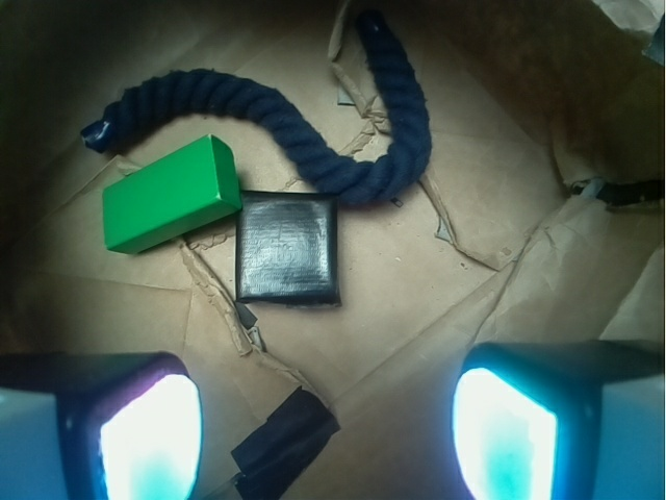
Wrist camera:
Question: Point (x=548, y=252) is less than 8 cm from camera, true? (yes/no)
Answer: no

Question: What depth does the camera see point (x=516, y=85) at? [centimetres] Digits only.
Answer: 15.5

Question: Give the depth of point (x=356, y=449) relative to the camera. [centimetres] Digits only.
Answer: 15.0

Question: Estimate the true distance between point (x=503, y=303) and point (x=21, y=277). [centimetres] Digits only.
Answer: 23.1

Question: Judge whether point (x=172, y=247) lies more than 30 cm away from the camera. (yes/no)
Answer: no

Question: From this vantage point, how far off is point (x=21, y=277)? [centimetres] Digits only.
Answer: 16.1

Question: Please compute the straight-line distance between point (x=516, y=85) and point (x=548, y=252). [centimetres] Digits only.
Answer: 8.0

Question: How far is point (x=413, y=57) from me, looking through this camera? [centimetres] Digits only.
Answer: 16.1

